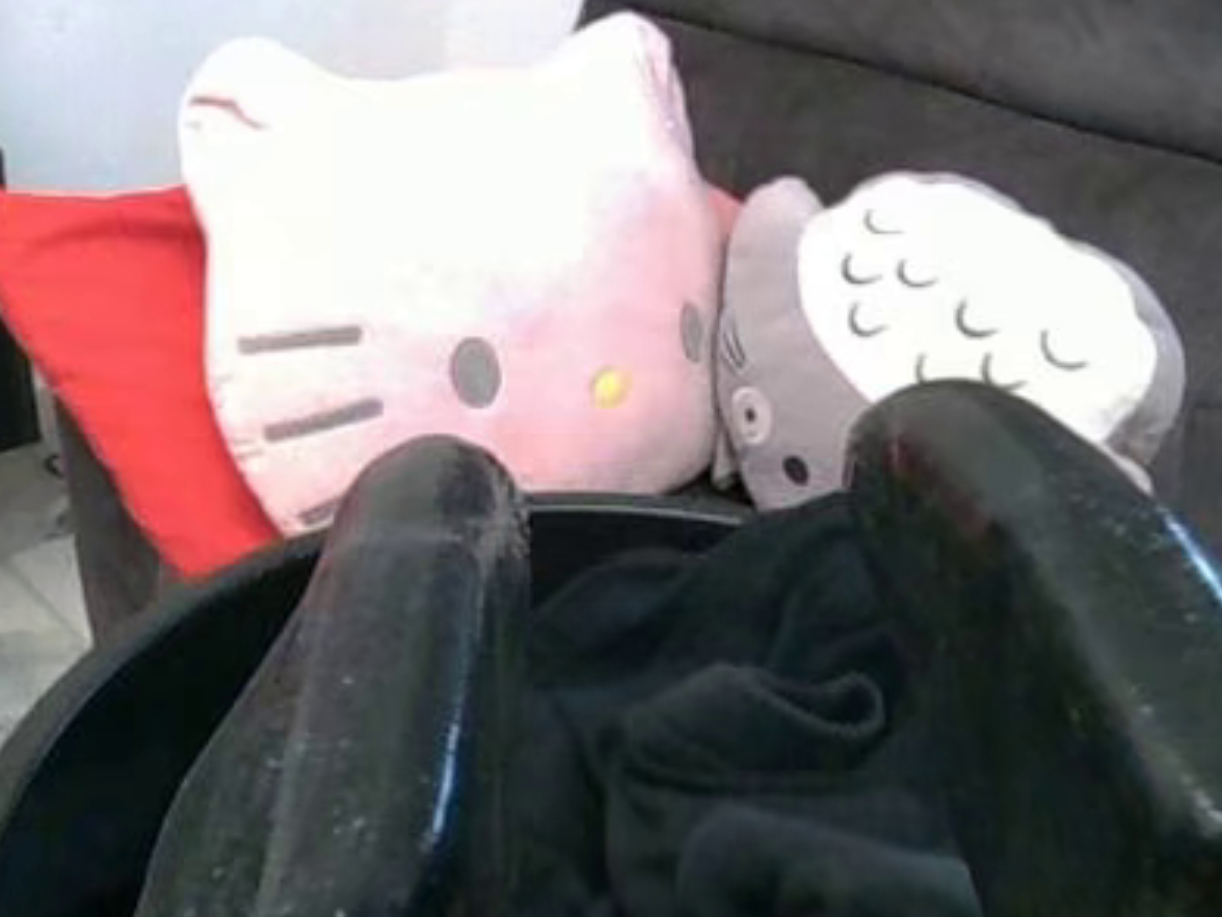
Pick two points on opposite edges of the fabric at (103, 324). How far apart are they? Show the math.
Physical span ≈ 24.6 cm
Endpoints: (73, 198), (157, 547)
Span in the image = √((157 − 73)² + (547 − 198)²) = 359 px
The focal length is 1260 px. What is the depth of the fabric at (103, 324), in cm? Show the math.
Depth = focal length × physical span / span in the image = 1260 × 24.6 / 359 = 86.3 cm
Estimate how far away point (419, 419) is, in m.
0.735
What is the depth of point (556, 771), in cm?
31.1
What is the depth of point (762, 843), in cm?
24.7
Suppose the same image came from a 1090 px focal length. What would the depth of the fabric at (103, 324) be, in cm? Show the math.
Depth = focal length × physical span / span in the image = 1090 × 24.6 / 359 = 74.7 cm
